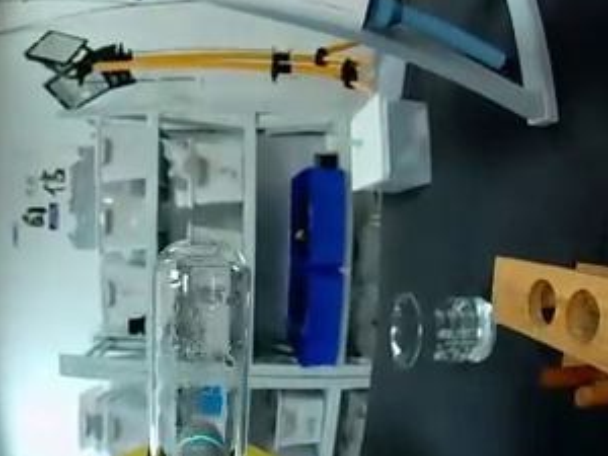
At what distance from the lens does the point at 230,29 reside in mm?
2241

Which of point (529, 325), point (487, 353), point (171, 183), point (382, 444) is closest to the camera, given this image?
point (529, 325)

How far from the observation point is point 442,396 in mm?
426

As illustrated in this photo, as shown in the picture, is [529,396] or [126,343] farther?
[126,343]

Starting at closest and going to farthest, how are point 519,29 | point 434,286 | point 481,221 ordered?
point 519,29, point 481,221, point 434,286

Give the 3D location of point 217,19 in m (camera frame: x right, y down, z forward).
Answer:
(-0.421, -1.214, 2.227)

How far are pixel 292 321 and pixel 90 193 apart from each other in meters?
1.328

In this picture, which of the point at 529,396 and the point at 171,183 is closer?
the point at 529,396

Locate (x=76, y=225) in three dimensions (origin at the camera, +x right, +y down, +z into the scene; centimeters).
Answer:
(-126.9, -4.1, 216.9)

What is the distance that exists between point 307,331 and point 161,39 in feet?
5.789

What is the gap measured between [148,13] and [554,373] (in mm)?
2593

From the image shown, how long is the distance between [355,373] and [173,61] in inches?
62.13

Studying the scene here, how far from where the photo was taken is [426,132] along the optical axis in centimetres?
49.8

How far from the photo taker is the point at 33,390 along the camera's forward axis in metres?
2.121

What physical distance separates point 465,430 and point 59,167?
7.983ft

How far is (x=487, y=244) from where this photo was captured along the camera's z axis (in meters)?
0.372

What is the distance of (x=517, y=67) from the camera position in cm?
31.1

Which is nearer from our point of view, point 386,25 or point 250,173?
point 386,25

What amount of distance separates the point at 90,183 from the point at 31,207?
40.6 cm

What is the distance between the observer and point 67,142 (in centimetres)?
216.9

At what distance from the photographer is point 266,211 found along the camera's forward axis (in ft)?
7.727

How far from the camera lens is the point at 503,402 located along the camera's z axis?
12.42 inches

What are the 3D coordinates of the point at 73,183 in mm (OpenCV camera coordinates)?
(-1277, -290, 2169)
